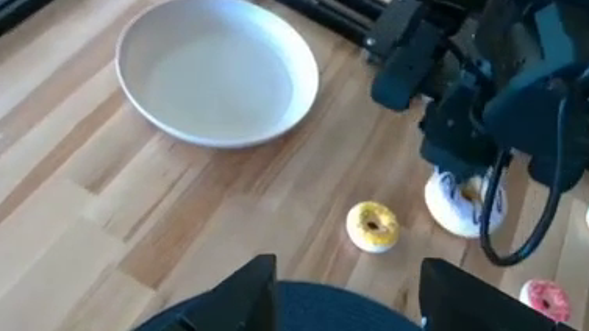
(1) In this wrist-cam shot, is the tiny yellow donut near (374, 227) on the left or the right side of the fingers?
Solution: Right.
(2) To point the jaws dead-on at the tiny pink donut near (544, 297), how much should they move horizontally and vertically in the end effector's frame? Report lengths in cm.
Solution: Right: 21.0 centimetres and down: 20.2 centimetres.
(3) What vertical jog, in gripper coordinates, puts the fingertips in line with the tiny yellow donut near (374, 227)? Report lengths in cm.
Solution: Down: 13.8 centimetres.
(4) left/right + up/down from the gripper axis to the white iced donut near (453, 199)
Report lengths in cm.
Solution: Right: 12.6 centimetres and down: 11.8 centimetres.
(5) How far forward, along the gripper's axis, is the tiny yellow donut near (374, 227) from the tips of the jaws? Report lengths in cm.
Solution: 34.7 centimetres.
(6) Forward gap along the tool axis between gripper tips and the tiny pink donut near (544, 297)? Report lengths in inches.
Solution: 12.8 inches.
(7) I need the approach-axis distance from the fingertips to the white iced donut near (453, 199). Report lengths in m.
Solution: 0.370 metres.
